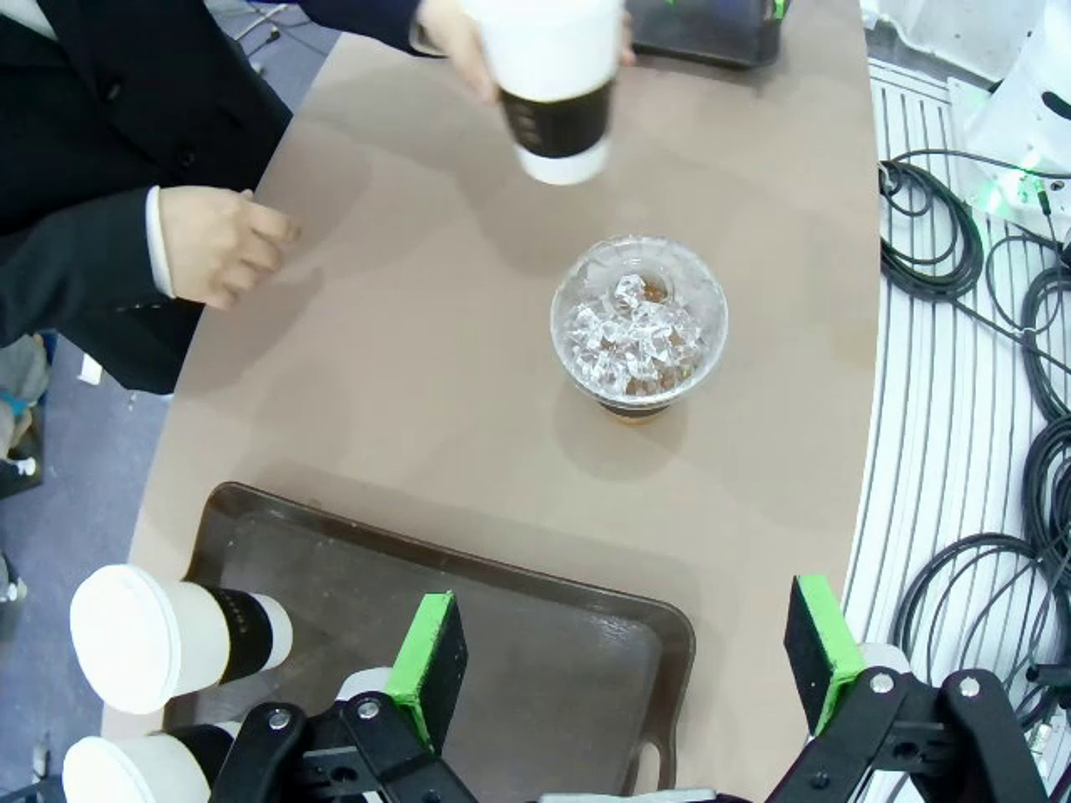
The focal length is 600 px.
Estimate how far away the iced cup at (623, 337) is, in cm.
32.4
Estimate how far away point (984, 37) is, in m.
0.630
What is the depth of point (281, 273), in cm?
50.7
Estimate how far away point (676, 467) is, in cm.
43.4
